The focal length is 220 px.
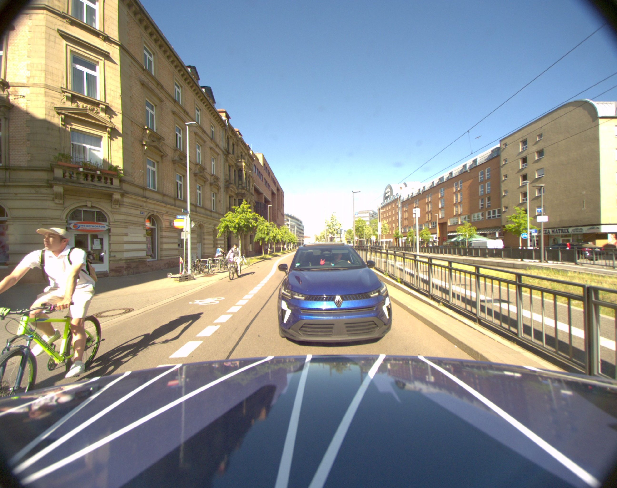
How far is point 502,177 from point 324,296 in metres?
50.2

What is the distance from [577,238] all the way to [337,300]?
4360cm

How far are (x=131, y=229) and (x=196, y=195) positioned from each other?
806cm

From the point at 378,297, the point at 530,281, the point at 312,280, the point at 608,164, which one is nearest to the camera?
the point at 378,297

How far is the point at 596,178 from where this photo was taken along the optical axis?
83.4ft

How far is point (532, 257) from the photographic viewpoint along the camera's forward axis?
1354cm

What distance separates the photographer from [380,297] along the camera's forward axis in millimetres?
3153

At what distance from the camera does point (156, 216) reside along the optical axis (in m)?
14.5

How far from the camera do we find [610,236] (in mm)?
26894

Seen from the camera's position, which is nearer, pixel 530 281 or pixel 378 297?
pixel 378 297

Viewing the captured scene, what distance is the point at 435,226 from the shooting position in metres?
60.5

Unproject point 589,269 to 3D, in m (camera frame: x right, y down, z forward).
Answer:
(13.58, 1.11, 10.50)

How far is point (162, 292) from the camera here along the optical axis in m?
8.56

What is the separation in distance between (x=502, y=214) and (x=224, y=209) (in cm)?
4576

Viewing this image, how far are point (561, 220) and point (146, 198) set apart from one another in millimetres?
46650

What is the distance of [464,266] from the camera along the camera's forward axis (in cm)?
1500

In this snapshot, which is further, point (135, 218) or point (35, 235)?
point (135, 218)

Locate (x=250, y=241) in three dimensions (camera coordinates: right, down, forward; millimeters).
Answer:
(-9562, -776, 34920)

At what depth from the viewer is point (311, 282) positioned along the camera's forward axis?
364 cm

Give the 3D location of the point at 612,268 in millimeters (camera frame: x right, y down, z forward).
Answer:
(15757, 1134, 11289)

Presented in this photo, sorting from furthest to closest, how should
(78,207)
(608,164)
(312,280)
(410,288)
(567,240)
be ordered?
(567,240) → (608,164) → (78,207) → (410,288) → (312,280)

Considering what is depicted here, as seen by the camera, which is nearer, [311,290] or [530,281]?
[311,290]

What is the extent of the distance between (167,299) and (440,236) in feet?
215
